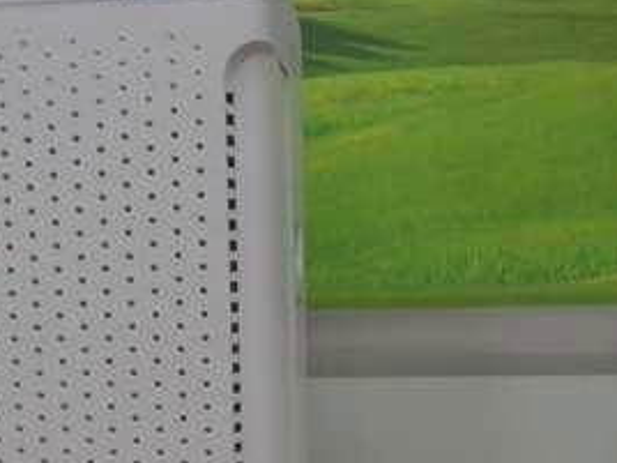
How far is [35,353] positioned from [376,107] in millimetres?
621

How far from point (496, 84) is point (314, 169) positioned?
23.8 centimetres

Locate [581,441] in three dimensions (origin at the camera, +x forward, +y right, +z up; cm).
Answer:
(111.6, 34.0, -26.2)

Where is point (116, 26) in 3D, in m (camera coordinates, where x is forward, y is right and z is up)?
(0.628, -0.128, 0.134)

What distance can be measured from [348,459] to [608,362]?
1.128 feet

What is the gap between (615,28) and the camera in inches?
43.82

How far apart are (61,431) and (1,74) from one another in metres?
0.25

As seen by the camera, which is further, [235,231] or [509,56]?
[509,56]

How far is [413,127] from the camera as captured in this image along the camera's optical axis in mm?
1134

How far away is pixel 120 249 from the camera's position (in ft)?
2.05

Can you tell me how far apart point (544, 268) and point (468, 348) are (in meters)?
0.13

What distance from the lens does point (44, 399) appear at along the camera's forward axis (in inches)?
24.77

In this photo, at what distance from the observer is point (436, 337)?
3.714 ft

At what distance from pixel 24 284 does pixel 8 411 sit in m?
0.09

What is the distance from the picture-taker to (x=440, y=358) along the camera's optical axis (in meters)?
1.13

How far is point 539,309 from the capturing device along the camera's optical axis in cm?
112.0

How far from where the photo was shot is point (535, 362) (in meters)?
1.12

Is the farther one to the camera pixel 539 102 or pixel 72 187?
pixel 539 102

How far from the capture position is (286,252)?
2.251 feet

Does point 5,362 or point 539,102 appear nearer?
point 5,362

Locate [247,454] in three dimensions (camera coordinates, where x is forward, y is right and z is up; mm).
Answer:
(624, -43, -157)
